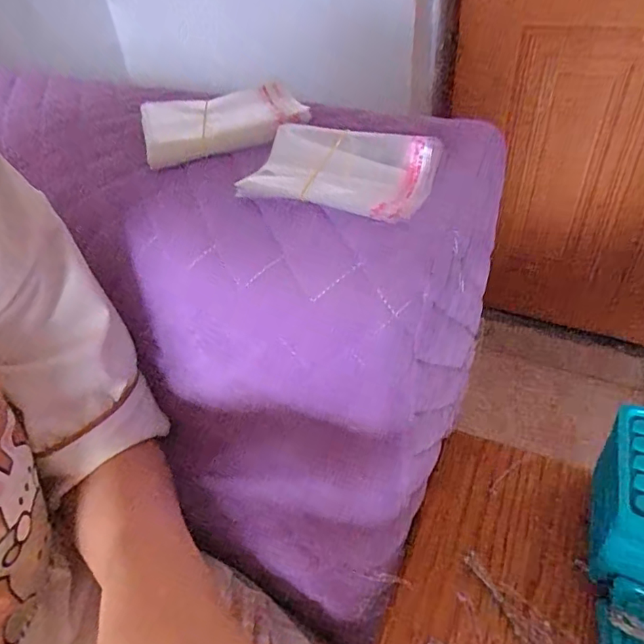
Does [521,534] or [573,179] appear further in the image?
[573,179]

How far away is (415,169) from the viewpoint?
268 mm

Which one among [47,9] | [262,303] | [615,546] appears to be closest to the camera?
[262,303]

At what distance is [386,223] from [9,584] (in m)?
0.246

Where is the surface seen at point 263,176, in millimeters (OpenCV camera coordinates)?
(-34, -84, 287)

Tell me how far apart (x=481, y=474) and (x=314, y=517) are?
0.515 feet

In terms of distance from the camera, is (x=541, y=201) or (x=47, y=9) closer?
(x=47, y=9)

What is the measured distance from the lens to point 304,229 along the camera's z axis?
0.264 metres

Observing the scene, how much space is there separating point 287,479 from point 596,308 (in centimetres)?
116.0

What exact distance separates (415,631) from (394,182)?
11.36 inches

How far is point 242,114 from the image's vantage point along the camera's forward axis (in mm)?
343

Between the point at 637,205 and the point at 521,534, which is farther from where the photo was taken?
the point at 637,205

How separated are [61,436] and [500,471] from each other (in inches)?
12.91

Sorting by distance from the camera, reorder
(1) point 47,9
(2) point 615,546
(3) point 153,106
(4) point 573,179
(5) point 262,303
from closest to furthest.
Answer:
(5) point 262,303
(2) point 615,546
(3) point 153,106
(1) point 47,9
(4) point 573,179

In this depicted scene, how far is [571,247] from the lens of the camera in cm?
119.8

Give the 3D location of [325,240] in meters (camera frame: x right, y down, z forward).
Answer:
(0.002, -0.042, 0.257)

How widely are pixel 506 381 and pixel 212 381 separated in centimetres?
100.4

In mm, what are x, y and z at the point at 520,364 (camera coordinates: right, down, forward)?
(481, 102, 1196)

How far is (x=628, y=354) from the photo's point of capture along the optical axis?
3.724 feet

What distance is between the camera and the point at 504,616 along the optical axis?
32.7 cm

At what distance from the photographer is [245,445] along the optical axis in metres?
0.332

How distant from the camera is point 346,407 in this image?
0.272 metres

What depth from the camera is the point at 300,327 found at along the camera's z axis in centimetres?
25.9
